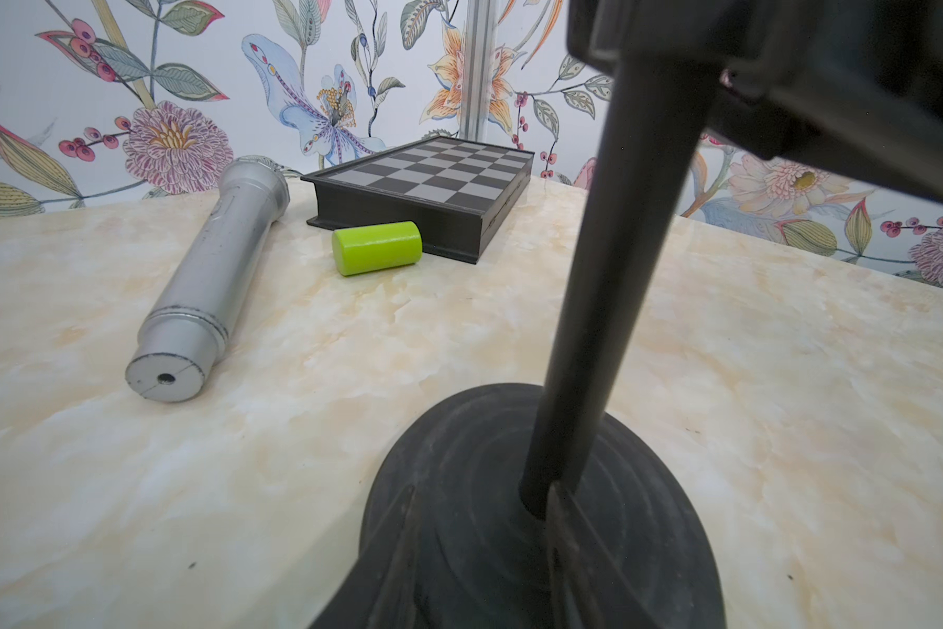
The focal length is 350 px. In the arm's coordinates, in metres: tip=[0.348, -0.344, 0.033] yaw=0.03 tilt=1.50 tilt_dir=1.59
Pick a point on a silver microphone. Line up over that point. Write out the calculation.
Silver microphone: pixel (204, 273)
Going straight down, the gripper lands at: (480, 527)
Offset right in the picture ≈ -0.140 m
Offset up in the picture ≈ 0.103 m
Picture right, in the arm's axes = (cos(yaw), sin(yaw)) = (cos(0.03), sin(0.03)) = (1.000, 0.030)
Picture up, in the arm's axes = (-sin(yaw), cos(yaw)) = (-0.030, 1.000)
Move = offset right * picture right + offset up * picture up = -0.140 * (1.000, 0.030) + 0.103 * (-0.030, 1.000) = (-0.143, 0.099) m
Goal = tip + move = (0.348, -0.344) + (-0.143, 0.099) = (0.205, -0.245) m
Distance to move = sqrt((-0.143)^2 + 0.099^2) = 0.174 m
Lined up before the move (within 0.02 m)? 0.174 >= 0.02, so no
